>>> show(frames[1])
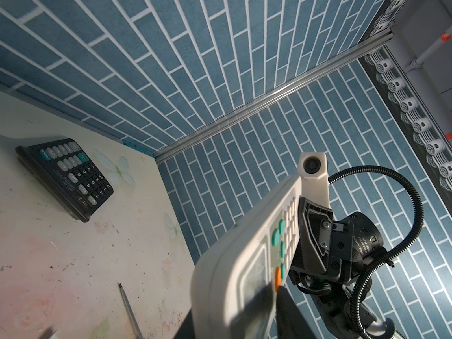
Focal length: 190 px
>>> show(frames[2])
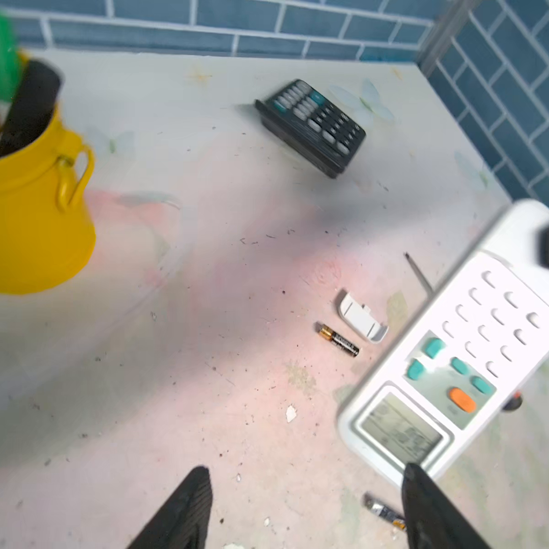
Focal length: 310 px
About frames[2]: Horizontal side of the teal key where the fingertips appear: left
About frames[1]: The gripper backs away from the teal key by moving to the right.
